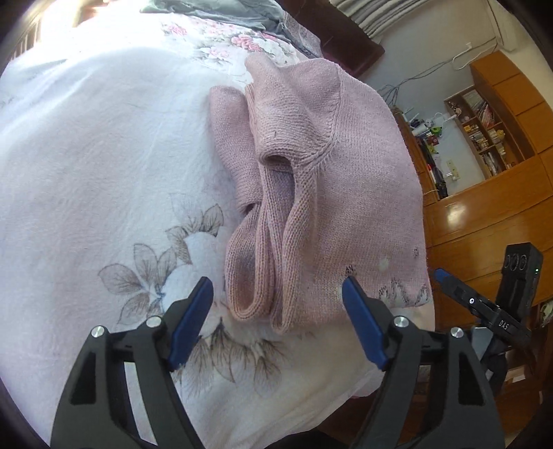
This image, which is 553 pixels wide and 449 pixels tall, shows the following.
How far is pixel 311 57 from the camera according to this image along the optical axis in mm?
973

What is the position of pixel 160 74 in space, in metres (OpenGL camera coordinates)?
(-0.144, 0.188, -0.180)

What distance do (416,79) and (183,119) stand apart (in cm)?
251.3

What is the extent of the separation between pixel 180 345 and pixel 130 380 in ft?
0.288

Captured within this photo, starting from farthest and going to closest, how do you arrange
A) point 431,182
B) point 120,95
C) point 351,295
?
point 431,182, point 120,95, point 351,295

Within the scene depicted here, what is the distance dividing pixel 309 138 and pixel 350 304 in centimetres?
11.4

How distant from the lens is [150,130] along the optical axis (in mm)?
158

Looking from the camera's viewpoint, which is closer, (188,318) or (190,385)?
(188,318)

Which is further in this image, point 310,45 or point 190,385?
point 310,45

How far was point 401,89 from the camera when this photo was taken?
5.399 feet

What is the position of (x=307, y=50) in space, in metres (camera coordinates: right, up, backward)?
(0.180, 1.069, -0.949)

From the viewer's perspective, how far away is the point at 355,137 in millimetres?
180

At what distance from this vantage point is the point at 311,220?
145mm

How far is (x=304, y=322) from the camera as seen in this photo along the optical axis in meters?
0.148

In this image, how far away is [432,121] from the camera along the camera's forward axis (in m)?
1.894

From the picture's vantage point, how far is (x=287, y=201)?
15.1 centimetres

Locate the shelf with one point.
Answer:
(484, 135)

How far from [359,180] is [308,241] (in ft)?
0.239
